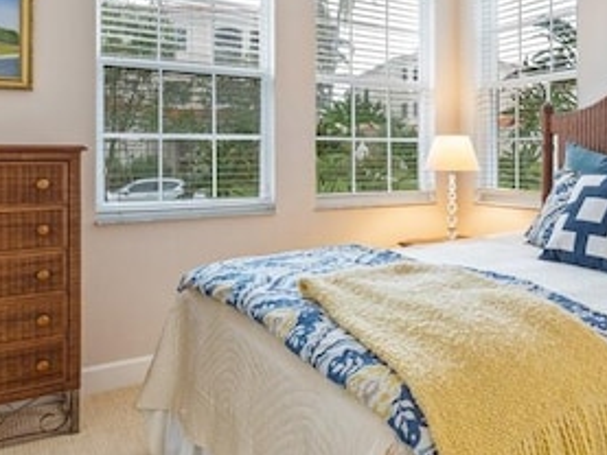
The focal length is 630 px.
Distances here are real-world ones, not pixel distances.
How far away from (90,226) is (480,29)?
259cm

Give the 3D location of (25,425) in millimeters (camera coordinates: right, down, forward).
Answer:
(-1119, 811, 3100)

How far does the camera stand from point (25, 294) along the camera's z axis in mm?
2819

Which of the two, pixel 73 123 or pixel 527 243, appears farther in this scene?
pixel 73 123

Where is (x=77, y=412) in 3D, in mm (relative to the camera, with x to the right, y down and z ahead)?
(-881, 741, 2973)

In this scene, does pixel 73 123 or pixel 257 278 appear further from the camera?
pixel 73 123

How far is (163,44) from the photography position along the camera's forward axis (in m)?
3.46

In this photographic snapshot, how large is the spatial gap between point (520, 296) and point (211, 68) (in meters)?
2.46

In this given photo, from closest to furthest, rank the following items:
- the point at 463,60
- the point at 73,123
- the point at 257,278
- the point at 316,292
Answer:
the point at 316,292, the point at 257,278, the point at 73,123, the point at 463,60

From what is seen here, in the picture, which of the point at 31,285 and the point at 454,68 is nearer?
the point at 31,285

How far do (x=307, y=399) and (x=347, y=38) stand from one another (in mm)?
2888

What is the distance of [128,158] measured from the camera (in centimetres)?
345

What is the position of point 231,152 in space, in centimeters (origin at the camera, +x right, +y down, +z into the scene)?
(-37, -44, 366)

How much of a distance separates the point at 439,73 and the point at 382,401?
3322 millimetres

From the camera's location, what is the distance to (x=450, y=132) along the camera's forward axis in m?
4.21

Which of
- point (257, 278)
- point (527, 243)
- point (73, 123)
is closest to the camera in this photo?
point (257, 278)

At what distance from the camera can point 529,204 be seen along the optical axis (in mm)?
3677

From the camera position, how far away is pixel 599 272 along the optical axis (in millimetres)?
2100

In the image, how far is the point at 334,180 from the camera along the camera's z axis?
13.0 ft

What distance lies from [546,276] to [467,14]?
8.45 ft

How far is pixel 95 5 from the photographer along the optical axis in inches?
128

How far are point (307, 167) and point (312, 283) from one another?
210 centimetres

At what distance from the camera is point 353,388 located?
129cm
